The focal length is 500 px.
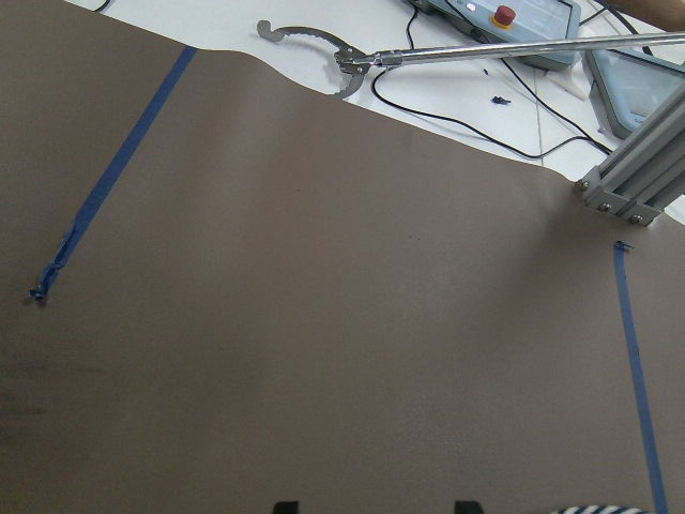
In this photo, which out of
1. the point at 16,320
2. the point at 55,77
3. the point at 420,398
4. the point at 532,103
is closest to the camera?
the point at 16,320

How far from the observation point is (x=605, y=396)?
0.35m

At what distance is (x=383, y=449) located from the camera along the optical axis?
0.933 ft

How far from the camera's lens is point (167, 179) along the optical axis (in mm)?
343

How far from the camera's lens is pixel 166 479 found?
0.25 metres

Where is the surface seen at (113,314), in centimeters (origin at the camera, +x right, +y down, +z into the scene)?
(-13.0, 3.1, 28.3)

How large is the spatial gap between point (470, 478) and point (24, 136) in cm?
35.5

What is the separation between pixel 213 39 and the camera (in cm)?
59.4

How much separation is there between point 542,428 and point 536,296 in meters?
0.10

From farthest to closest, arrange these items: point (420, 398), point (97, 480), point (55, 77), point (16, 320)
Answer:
1. point (55, 77)
2. point (420, 398)
3. point (16, 320)
4. point (97, 480)

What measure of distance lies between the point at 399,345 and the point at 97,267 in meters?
0.19

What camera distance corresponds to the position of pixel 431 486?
280 millimetres

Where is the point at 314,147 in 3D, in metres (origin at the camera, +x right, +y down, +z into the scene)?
(-0.023, -0.090, 0.398)

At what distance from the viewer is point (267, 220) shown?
1.142ft

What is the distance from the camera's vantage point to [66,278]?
0.29m

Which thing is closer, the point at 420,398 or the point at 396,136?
the point at 420,398

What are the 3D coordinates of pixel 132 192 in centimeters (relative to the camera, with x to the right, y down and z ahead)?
(-14.0, -4.5, 33.0)

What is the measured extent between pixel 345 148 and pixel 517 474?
26.6 centimetres

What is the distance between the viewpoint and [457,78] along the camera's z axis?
2.285ft

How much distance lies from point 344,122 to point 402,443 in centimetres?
26.3

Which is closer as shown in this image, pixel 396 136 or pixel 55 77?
pixel 55 77

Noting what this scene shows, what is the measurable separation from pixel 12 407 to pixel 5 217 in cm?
11.7

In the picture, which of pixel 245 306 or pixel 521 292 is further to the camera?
pixel 521 292
